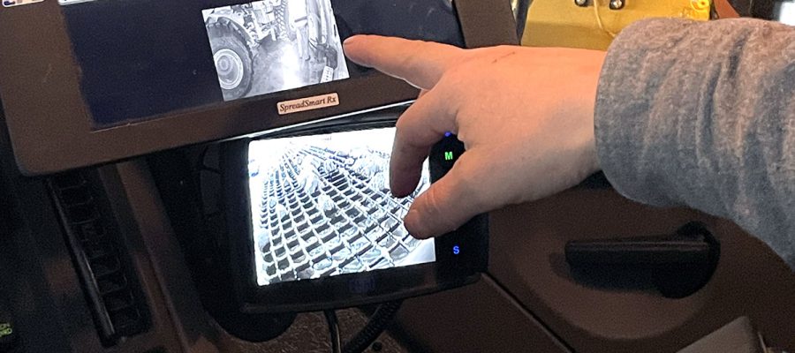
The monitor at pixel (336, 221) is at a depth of 40 inches.
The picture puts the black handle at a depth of 40 inches.
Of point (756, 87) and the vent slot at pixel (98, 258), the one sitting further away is the vent slot at pixel (98, 258).
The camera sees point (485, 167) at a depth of 32 inches.
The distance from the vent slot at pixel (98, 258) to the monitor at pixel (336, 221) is 7 inches.
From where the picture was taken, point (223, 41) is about 37 inches away.
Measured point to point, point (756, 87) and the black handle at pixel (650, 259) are 12 inches apart.
